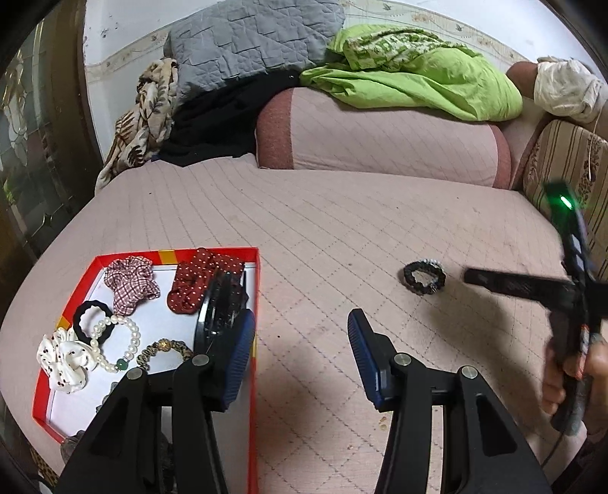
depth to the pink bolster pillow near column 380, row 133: 49.9 cm
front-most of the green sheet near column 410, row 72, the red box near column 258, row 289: the red box
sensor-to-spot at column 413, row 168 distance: 53.4 cm
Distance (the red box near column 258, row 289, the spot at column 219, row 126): 52.0 cm
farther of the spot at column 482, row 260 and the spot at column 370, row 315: the spot at column 482, row 260
